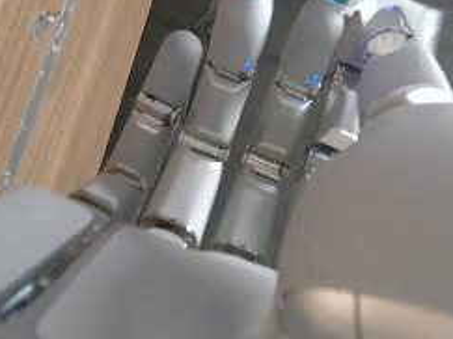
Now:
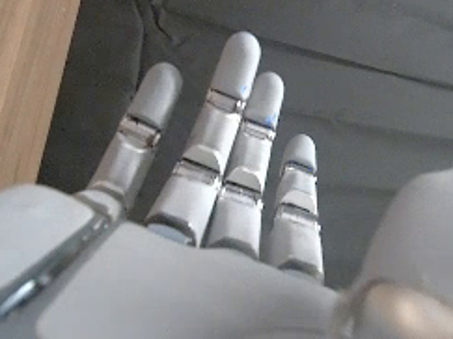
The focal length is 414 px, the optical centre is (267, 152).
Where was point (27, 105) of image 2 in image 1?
[93, 118]
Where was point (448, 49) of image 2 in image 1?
out of view
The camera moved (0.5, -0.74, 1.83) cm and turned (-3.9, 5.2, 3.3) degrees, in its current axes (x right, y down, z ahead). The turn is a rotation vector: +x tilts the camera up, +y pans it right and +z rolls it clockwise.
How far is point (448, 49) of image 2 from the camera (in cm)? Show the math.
Same point in image 1: out of view, so can't triangulate
Depth by eye ≈ 67.8 cm
